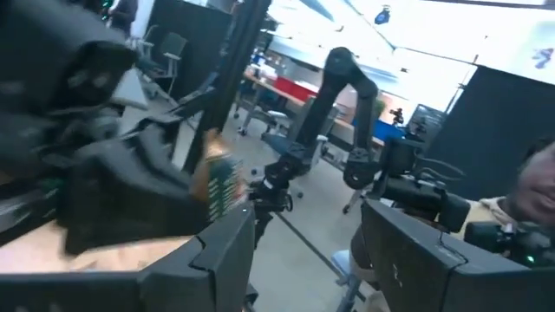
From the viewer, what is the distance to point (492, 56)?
3.596 metres

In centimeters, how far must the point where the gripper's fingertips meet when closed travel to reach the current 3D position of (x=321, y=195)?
368.2

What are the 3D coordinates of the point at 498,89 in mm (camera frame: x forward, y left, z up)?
(1761, -1384, 438)

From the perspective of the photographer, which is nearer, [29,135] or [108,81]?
[29,135]

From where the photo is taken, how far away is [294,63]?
4788mm

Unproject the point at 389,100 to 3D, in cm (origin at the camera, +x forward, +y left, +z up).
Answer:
(396.3, -155.6, 83.1)

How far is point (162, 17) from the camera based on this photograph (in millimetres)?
3938

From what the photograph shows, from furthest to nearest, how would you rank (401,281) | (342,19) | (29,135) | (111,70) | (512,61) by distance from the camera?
(342,19), (512,61), (111,70), (29,135), (401,281)

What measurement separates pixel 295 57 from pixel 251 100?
3.842ft

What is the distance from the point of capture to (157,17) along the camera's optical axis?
12.985 feet

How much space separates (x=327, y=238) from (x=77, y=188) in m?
2.669

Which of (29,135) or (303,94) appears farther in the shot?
(303,94)

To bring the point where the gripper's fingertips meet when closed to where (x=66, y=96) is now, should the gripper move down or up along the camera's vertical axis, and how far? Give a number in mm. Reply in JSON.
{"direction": "up", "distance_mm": 50}

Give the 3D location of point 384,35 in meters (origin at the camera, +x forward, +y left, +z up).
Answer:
(4.431, -1.663, 1.951)

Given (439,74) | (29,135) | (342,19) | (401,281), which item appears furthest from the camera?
(342,19)

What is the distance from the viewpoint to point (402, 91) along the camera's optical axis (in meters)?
4.221

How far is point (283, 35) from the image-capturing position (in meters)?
5.037

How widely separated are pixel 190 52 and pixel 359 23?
8.956 feet

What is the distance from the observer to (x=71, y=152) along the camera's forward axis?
134mm

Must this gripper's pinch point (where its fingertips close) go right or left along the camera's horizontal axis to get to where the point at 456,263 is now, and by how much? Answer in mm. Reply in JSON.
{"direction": "right", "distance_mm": 27}

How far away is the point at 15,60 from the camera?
0.427 ft

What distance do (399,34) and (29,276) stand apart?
506.6cm

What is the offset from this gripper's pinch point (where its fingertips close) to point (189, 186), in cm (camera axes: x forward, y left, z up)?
(4.3, 5.9, 0.4)

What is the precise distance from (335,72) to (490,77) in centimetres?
179.1

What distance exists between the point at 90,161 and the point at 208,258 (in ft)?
0.325

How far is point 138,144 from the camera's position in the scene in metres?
0.165

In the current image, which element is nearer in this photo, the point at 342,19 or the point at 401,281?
the point at 401,281
